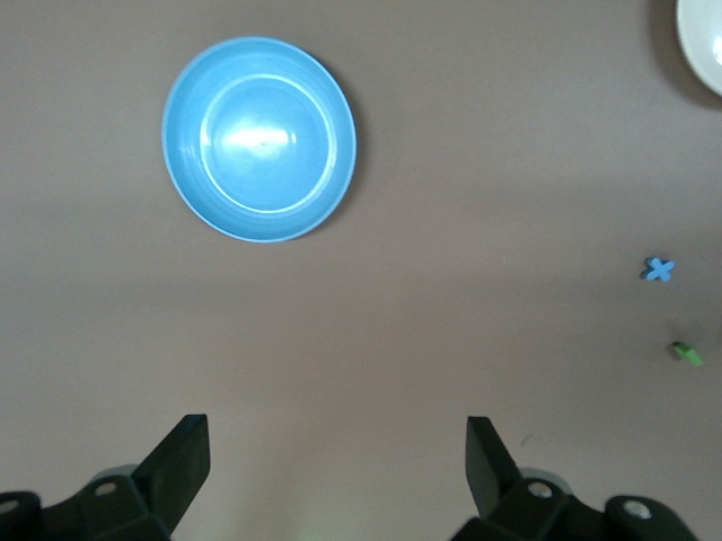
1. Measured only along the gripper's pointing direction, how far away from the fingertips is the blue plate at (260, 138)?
310 millimeters
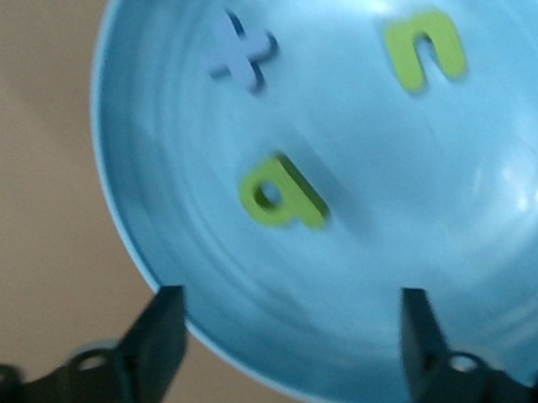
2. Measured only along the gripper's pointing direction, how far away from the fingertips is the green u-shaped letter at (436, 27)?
17 millimeters
